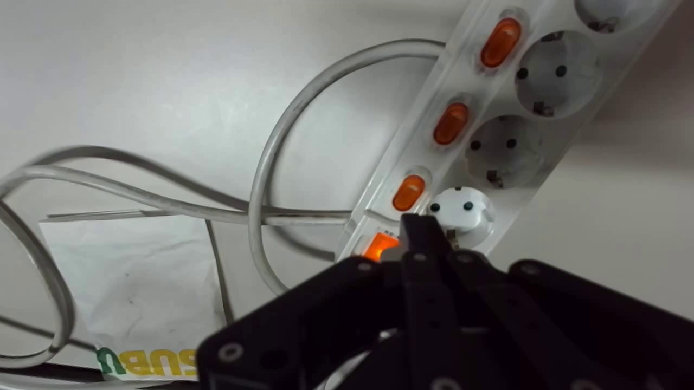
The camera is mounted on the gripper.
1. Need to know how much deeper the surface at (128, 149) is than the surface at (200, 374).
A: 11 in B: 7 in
B: 7 in
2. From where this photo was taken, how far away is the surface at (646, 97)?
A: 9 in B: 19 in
A: 9 in
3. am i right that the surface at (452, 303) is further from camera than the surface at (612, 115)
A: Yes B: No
B: No
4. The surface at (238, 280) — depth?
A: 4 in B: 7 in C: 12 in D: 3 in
C: 12 in
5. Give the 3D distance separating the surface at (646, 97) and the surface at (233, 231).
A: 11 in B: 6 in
A: 11 in
